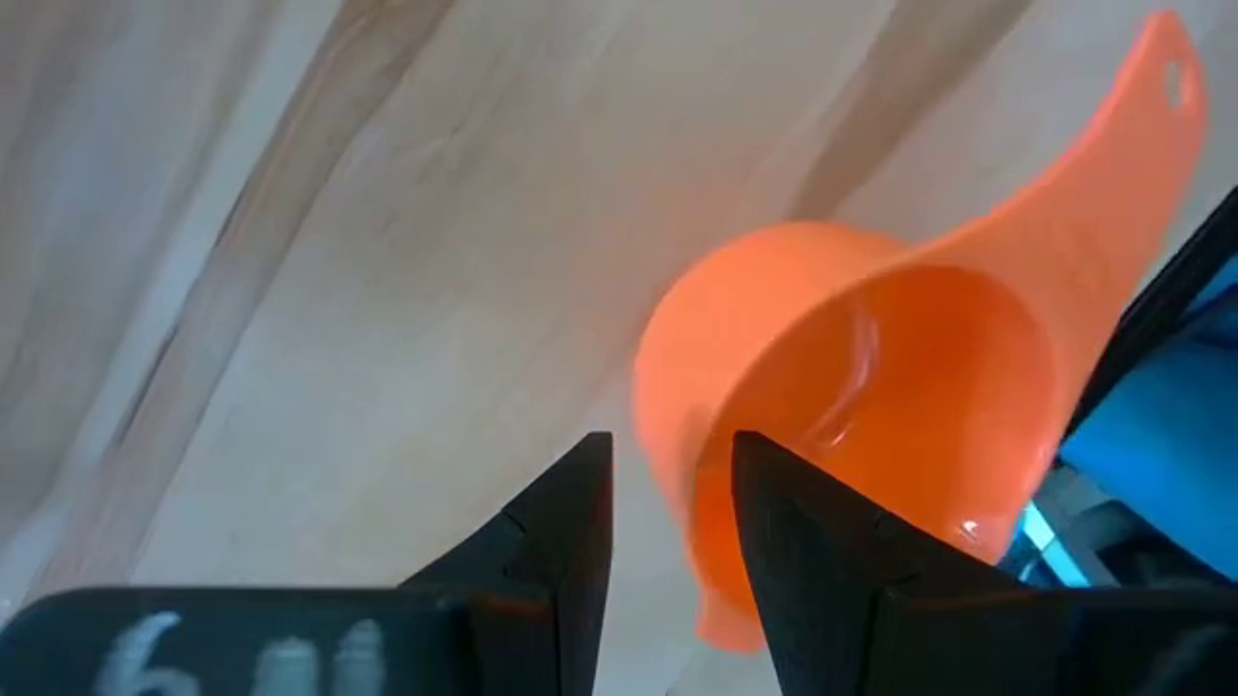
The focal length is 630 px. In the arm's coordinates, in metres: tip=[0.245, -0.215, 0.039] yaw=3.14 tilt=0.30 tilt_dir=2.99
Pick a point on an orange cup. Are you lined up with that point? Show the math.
Orange cup: at (900, 356)
Going straight down, the gripper lands at: (657, 429)
Error right in the image ≈ 0.066 m
Error up in the image ≈ 0.001 m
Image right, in the arm's axes = (cos(yaw), sin(yaw)) = (cos(3.14), sin(3.14)) = (-1.000, 0.002)
Image up, in the arm's axes = (-sin(yaw), cos(yaw)) = (-0.002, -1.000)
Move = error right · image right + error up · image up = 0.066 · (-1.000, 0.002) + 0.001 · (-0.002, -1.000) = (-0.066, -0.001) m
Goal = tip + move = (0.245, -0.215) + (-0.066, -0.001) = (0.179, -0.216) m
Length of the move = √((-0.066)² + (-0.001)²) = 0.066 m
Lined up (within 0.02 m)? 0.066 ≥ 0.02, so no
